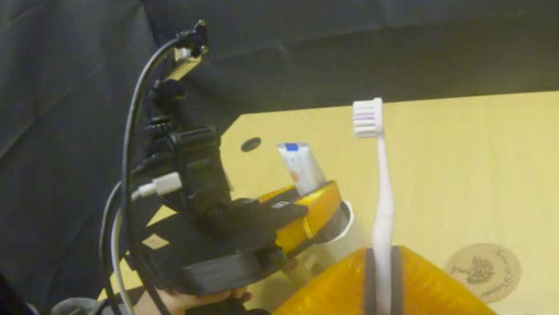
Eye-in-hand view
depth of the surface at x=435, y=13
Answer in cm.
45.2 centimetres
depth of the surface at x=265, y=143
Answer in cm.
69.8 centimetres
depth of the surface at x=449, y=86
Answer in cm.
54.9 centimetres
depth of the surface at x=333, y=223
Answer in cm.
27.3 centimetres
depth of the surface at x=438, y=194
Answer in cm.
37.1 centimetres
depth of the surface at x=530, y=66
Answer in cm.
40.2 centimetres
